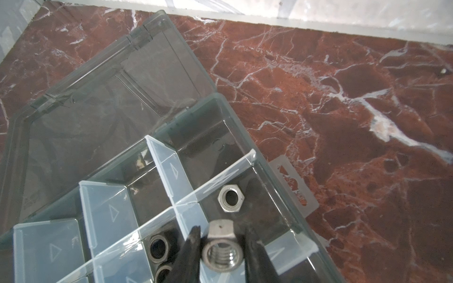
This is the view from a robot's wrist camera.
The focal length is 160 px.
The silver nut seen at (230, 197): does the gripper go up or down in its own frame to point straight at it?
down

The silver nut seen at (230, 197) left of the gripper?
no

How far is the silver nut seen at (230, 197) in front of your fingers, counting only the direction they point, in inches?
2.4

